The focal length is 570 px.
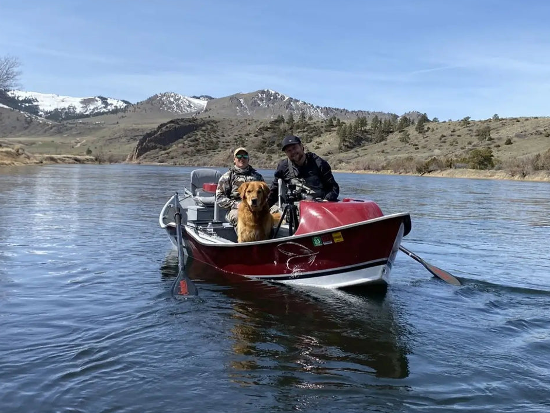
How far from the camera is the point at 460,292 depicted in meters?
8.62

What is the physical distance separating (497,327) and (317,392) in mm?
3024

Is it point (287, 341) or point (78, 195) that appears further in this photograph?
point (78, 195)

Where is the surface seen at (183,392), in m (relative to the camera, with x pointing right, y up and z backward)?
(-0.76, -1.55, -4.77)

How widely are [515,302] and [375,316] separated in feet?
7.38

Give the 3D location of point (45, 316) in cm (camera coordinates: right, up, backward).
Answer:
(-274, -131, -697)

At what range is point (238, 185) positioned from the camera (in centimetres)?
1050

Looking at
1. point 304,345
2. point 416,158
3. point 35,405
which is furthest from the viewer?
point 416,158

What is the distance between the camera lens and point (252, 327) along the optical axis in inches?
265

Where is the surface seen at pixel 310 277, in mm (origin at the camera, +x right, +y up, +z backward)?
(545, -1077, -8617)

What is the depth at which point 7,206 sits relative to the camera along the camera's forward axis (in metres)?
19.6

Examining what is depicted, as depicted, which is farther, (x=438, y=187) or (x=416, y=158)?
(x=416, y=158)

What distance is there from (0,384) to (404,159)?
70849 mm

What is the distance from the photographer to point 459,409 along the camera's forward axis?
4.44 metres

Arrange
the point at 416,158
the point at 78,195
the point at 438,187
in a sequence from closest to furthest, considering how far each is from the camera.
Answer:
the point at 78,195, the point at 438,187, the point at 416,158

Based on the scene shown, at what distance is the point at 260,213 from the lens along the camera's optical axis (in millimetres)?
8986

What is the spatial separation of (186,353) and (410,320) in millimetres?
2915

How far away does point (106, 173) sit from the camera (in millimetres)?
57976

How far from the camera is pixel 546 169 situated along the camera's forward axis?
53.8 meters

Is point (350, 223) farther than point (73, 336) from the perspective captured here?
Yes

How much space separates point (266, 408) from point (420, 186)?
121 ft

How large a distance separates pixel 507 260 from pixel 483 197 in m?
19.6

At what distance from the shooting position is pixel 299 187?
939 centimetres
